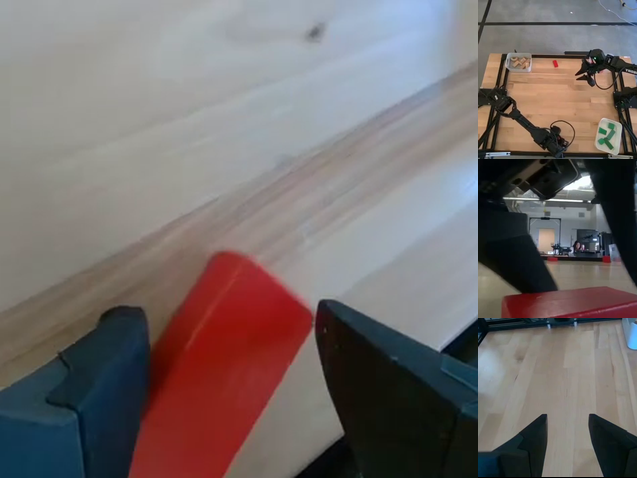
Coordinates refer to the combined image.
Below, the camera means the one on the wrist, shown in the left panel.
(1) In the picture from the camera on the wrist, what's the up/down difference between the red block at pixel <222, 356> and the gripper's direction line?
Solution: 0.4 inches down
